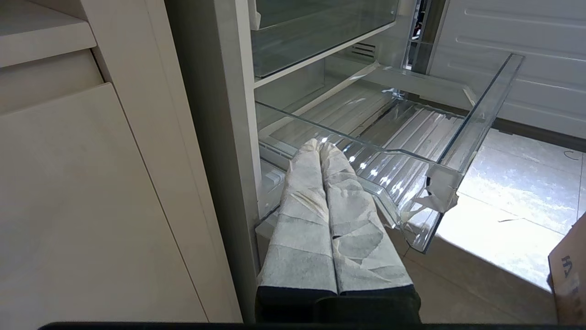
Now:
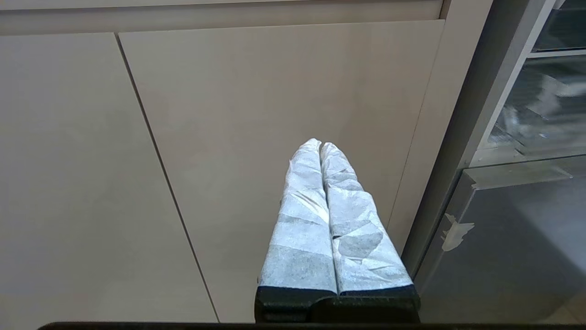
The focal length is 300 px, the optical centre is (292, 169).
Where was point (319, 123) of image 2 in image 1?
[144, 203]
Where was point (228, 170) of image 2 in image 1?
[20, 304]
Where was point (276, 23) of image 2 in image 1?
out of view
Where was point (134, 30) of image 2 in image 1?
out of view
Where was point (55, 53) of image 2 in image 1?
out of view
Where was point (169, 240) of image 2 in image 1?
out of view
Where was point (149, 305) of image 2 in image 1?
out of view
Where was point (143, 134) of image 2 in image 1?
out of view
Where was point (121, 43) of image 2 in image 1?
out of view
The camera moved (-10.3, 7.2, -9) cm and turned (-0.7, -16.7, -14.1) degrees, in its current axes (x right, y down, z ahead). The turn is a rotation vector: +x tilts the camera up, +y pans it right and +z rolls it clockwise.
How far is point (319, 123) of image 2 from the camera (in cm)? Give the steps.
Match in image 1: (144, 203)
Lens distortion: small
Without the rotation = (144, 203) rotated by (0.7, 16.7, 14.1) degrees = (238, 173)
Shift in x = 238 - 319 = -81 px
Pixels from centre = 238 - 292 = -54 px
Depth = (focal length × move right - pixels from centre × move ahead) / shift = (300 × (-10.3) - (-54) × (-9)) / (-81) = (-3090 - 486) / (-81) = -3576 / (-81) = 44.1 cm
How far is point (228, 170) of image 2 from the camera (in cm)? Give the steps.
Match in image 1: (20, 304)
Lens distortion: small
Without the rotation = (20, 304) rotated by (0.7, 16.7, 14.1) degrees = (131, 227)
Shift in x = 131 - 228 = -97 px
Pixels from centre = 131 - 292 = -161 px
Depth = (focal length × move right - pixels from centre × move ahead) / shift = (300 × (-10.3) - (-161) × (-9)) / (-97) = (-3090 - 1449) / (-97) = -4539 / (-97) = 46.8 cm
